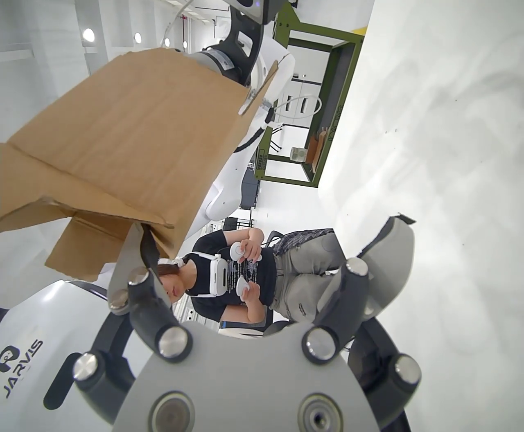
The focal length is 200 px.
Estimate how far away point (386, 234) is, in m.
0.081
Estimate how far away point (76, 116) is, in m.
0.086
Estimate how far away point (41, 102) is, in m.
2.993
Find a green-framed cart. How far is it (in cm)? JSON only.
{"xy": [342, 59], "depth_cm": 86.7}
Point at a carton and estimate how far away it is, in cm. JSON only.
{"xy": [139, 143], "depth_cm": 9.1}
